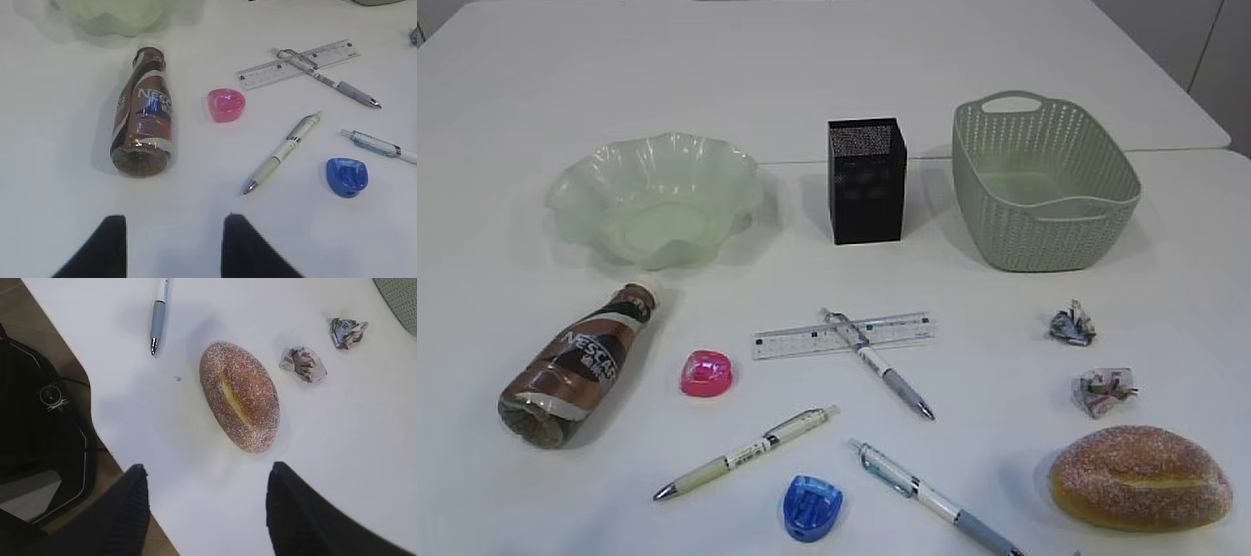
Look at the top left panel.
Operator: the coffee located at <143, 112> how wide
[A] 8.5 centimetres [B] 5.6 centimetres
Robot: B
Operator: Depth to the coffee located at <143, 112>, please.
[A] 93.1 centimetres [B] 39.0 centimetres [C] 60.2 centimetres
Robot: B
